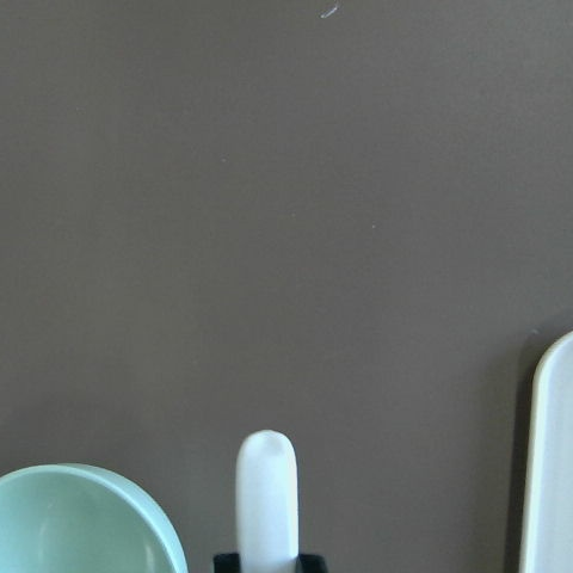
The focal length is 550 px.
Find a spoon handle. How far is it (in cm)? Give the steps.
Pixel: (266, 501)
Edges: (235, 502), (297, 501)
Apparent size = √((297 − 235)² + (502 − 501)²) = 62 px
Actual size ≈ 1.8 cm
Depth = focal length × actual size / apparent size = 550 × 1.8 / 62 = 16.0 cm
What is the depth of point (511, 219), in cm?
28.6
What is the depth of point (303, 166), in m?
0.312
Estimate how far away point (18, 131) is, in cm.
35.6
